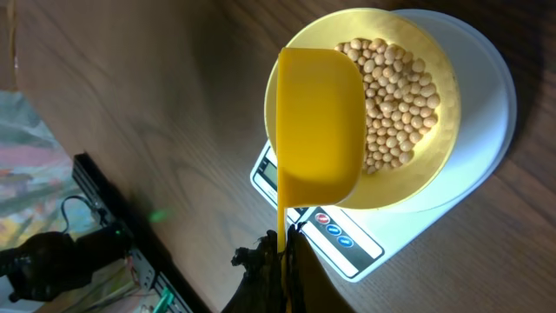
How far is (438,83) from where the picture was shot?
16.9 centimetres

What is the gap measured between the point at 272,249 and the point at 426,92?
146 millimetres

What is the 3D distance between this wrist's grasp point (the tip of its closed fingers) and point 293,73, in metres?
0.06

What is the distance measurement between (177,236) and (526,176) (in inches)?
16.80

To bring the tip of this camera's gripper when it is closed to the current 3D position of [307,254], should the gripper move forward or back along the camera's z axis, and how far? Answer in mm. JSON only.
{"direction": "back", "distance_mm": 20}

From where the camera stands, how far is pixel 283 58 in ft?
0.33

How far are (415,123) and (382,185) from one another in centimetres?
4.5

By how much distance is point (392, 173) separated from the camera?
193 millimetres

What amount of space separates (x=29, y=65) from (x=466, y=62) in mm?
824

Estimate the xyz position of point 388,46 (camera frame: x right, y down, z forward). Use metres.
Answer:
(0.072, -0.068, 0.177)

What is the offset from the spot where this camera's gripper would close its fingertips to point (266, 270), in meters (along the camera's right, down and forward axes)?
(-0.002, -0.005, -0.022)

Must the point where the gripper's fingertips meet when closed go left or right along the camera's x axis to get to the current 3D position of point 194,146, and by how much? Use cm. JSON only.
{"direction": "left", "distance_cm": 10.8}

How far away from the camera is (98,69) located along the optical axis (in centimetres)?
46.9

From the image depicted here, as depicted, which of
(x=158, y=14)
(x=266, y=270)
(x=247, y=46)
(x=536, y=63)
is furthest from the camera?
(x=158, y=14)

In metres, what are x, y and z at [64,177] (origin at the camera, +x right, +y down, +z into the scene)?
(-0.760, 0.082, 1.007)

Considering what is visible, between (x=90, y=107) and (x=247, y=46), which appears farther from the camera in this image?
(x=90, y=107)

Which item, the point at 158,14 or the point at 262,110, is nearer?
the point at 262,110

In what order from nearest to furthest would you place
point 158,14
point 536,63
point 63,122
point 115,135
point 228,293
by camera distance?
1. point 536,63
2. point 158,14
3. point 228,293
4. point 115,135
5. point 63,122

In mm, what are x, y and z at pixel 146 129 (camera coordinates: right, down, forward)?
(-197, -40, 429)

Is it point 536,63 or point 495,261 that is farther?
point 495,261

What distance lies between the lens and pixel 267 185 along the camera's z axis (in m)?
0.30

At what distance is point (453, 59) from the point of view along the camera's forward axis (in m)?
0.17

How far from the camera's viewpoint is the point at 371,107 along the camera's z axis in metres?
0.19

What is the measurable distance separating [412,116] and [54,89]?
2.271 feet

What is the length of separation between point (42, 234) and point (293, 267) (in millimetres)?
491

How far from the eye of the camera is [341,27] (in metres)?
0.17

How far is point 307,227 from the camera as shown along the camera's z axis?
28.2cm
